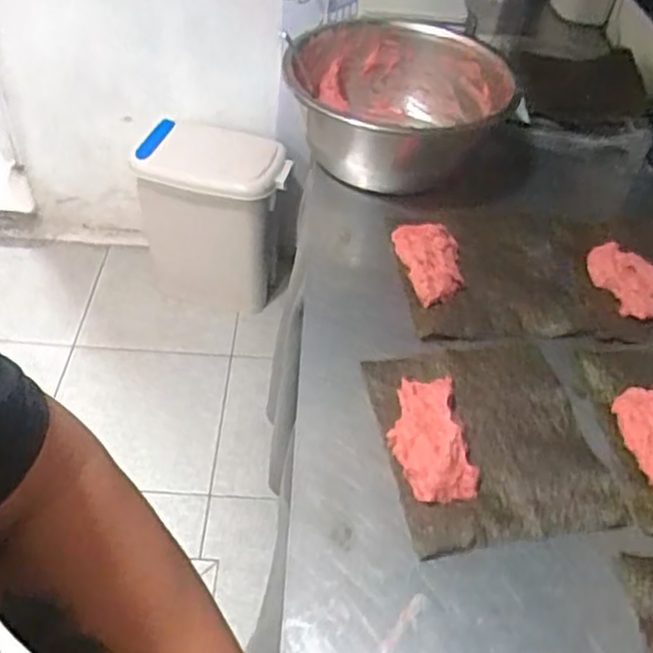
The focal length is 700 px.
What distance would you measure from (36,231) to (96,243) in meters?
0.16

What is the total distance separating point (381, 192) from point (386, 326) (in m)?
0.24

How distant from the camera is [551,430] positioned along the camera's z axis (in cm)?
62.5

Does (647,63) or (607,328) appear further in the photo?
(647,63)

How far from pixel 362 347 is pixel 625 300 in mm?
301

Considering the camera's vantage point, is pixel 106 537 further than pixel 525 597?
No

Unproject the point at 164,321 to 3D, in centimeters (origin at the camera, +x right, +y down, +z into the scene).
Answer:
(-42.5, -1.4, 182.0)

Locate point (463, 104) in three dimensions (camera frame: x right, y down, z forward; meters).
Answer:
(0.193, -0.312, 0.976)

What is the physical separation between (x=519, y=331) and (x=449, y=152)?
0.26 metres

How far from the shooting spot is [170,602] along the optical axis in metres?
0.36

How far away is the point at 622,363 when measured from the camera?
69.7 cm

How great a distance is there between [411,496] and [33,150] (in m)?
1.50

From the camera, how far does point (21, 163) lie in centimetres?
178.8

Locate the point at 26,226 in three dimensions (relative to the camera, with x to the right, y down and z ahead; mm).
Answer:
(-823, -275, 1908)

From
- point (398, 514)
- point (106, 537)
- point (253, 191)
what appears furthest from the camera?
point (253, 191)

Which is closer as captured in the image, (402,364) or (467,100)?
(402,364)

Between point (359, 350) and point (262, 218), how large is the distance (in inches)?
42.06

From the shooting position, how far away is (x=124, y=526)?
0.35 meters

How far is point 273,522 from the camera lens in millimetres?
1429

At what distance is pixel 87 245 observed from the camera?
1.93 metres

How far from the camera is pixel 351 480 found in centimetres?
58.9

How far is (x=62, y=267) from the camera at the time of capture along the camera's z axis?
6.119 ft

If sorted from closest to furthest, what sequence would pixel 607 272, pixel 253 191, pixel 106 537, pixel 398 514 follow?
pixel 106 537, pixel 398 514, pixel 607 272, pixel 253 191
